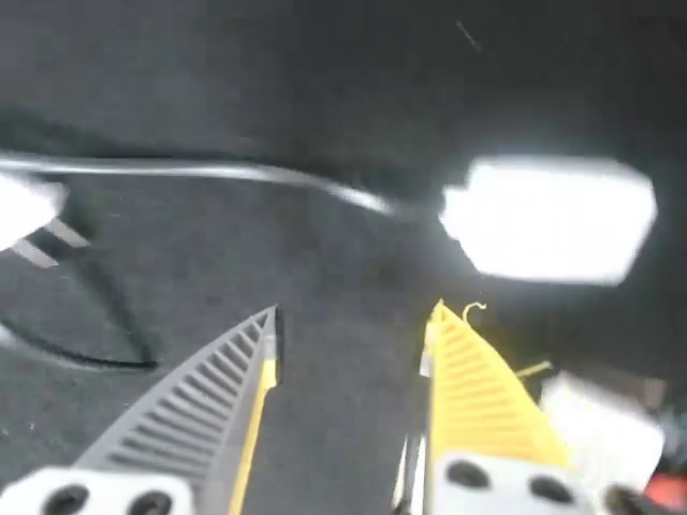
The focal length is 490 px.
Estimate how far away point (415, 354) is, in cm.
18.5
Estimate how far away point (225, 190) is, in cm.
14.9
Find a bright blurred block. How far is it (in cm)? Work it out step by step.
Pixel: (549, 219)
Opposite edges: (440, 215), (652, 223)
Span in pixels = √((652 - 440)² + (223 - 215)²) = 212 px
Actual span ≈ 7.3 cm
Depth = focal length × actual span / span in pixels = 490 × 7.3 / 212 = 16.9 cm
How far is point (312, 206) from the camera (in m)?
0.153
